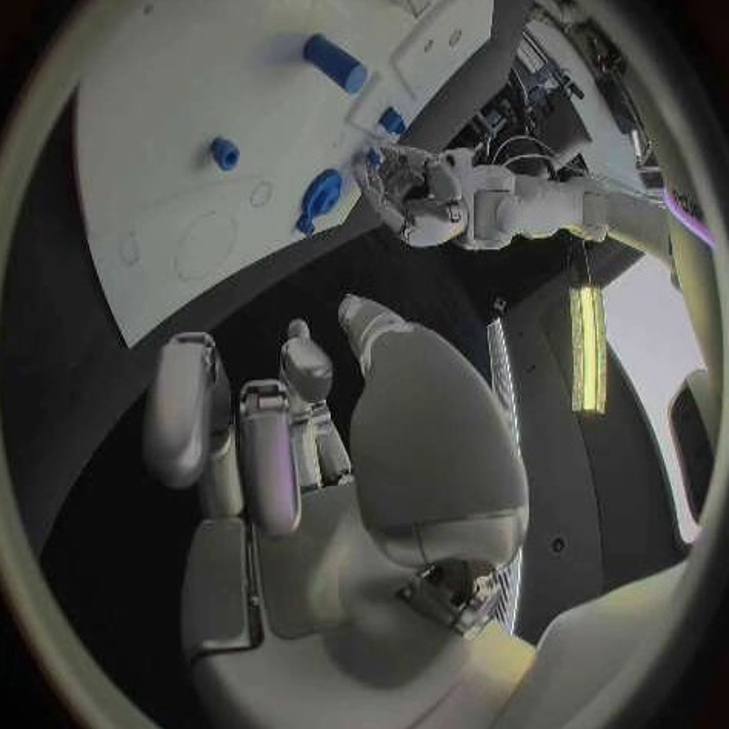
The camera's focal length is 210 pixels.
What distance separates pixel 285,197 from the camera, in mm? 184 mm
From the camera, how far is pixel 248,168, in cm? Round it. 12 cm
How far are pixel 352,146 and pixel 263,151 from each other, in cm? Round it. 13 cm
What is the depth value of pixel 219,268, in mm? 175 mm
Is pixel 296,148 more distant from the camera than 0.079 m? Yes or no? yes
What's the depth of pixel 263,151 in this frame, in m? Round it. 0.12 m
